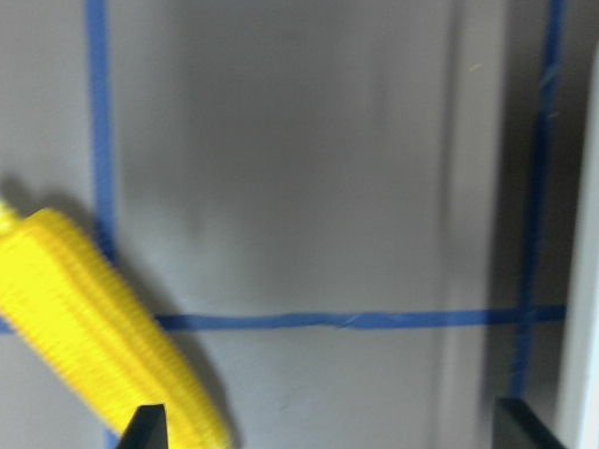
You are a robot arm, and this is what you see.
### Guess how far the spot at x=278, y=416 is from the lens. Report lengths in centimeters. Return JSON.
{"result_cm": 31.6}

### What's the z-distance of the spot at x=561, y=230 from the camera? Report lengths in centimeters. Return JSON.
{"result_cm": 32.6}

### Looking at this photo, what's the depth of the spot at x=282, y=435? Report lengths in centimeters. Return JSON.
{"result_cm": 31.9}

